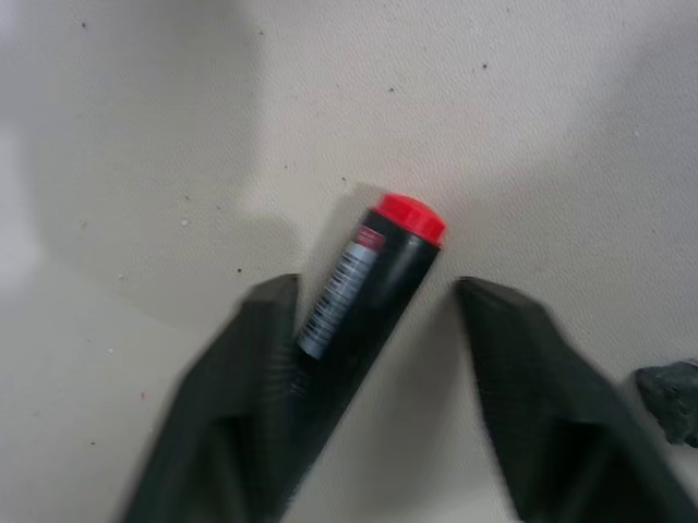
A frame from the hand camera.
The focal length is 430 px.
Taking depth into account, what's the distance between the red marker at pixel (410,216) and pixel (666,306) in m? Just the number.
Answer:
0.063
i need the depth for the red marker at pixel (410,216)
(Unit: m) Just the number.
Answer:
0.087
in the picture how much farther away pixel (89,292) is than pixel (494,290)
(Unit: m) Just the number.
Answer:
0.022
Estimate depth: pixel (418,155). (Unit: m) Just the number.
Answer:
0.099
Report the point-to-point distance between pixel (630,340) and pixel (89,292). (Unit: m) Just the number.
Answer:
0.133
